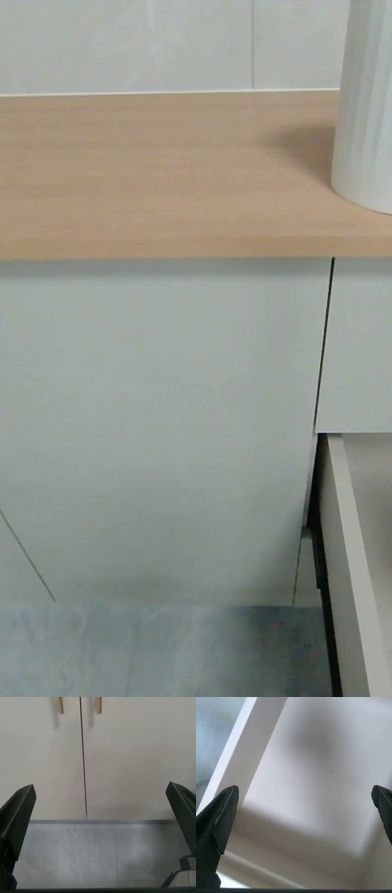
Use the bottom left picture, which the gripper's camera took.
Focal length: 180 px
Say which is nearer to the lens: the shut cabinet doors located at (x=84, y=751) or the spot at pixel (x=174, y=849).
The shut cabinet doors located at (x=84, y=751)
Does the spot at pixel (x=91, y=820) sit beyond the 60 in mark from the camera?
Nope
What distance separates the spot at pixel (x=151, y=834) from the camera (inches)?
Approx. 30.3 in
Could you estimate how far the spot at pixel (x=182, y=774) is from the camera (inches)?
Approx. 20.5 in
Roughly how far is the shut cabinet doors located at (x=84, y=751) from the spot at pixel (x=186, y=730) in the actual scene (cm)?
Approx. 24.2 cm
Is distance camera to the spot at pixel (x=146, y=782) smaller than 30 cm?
Nope
